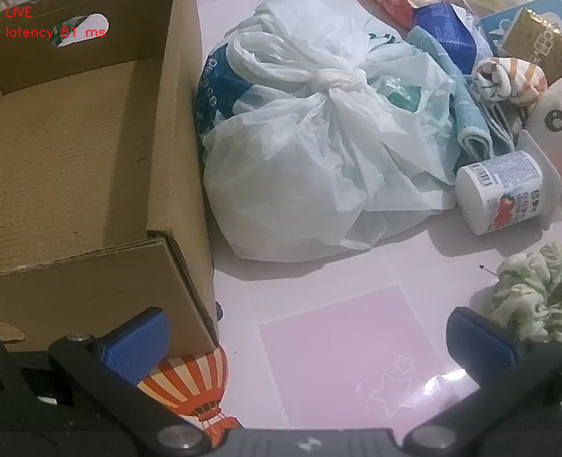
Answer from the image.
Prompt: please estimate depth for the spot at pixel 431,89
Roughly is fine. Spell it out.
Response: Twenty-six centimetres

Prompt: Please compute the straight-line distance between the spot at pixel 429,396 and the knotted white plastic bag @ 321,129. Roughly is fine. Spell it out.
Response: Seventeen centimetres

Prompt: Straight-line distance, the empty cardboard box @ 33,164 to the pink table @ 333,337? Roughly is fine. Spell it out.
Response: Thirty-two centimetres

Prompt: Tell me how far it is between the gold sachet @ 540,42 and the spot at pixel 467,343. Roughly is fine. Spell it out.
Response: Thirty-eight centimetres

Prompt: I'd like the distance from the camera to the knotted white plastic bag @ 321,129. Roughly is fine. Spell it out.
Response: Twenty-six centimetres

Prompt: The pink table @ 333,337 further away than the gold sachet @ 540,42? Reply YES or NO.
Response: NO

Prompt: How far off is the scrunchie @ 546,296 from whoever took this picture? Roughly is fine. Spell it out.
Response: Twenty-three centimetres

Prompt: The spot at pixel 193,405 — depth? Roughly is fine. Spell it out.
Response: Twenty-three centimetres

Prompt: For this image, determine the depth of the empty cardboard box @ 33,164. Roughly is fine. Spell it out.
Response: Thirty-seven centimetres

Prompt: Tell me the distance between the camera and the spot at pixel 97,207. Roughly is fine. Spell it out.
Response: Thirty-three centimetres

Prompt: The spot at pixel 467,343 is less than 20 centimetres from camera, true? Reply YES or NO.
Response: YES

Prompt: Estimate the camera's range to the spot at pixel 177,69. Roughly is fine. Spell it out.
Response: Twenty-four centimetres

